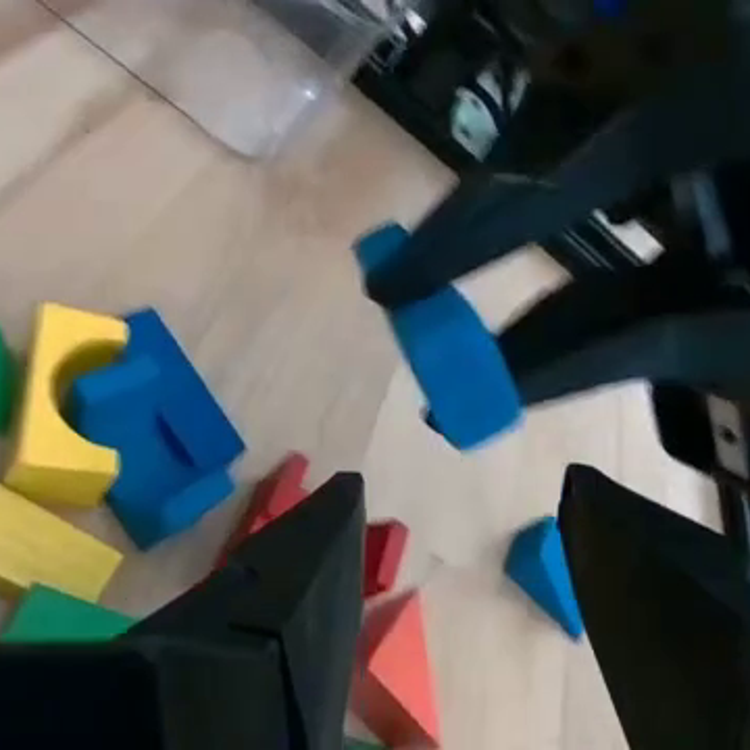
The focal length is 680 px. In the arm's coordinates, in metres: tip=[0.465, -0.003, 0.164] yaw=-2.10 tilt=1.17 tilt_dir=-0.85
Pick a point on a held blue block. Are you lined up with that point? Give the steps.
Held blue block: pixel (444, 365)
Spot straight below the gripper: (121, 709)
Gap right in the picture ≈ -0.003 m
Gap up in the picture ≈ 0.026 m
Picture right, in the arm's axes = (cos(yaw), sin(yaw)) = (cos(-2.10), sin(-2.10)) = (-0.505, -0.863)
Picture up, in the arm's axes = (-sin(yaw), cos(yaw)) = (0.863, -0.505)
Move = gap right × picture right + gap up × picture up = -0.003 × (-0.505, -0.863) + 0.026 × (0.863, -0.505) = (0.024, -0.011) m
New position = tip + move = (0.465, -0.003) + (0.024, -0.011) = (0.489, -0.014) m
Distance to move = √(0.024² + (-0.011)²) = 0.026 m
Lined up (within 0.02 m)? 0.026 ≥ 0.02, so no
